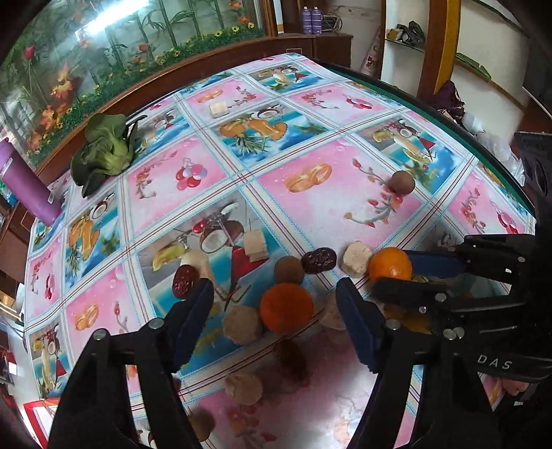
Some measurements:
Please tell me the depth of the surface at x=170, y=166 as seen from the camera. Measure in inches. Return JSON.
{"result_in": 9.8}
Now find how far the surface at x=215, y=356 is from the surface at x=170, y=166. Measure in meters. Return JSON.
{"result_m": 0.231}
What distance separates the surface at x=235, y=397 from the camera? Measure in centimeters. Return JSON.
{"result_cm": 10.4}
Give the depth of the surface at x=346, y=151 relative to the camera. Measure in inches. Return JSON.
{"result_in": 8.9}
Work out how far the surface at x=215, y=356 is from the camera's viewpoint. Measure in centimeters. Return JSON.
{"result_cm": 13.1}
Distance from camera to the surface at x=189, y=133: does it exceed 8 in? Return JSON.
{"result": true}
